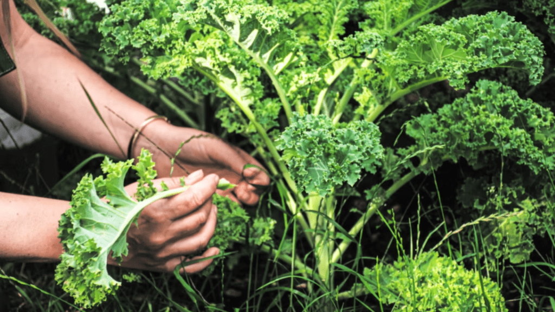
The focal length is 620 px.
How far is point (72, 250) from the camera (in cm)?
52.1
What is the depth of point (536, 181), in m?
0.65
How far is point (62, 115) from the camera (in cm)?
75.5
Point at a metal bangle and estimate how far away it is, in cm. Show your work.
Pixel: (141, 129)
Opposite edges: (127, 158), (157, 115)
Apparent size = sqrt((157 - 127)^2 + (158 - 115)^2) = 52 px
Real size ≈ 6.2 cm
Depth = focal length * real size / apparent size = 620 * 6.2 / 52 = 73.9 cm
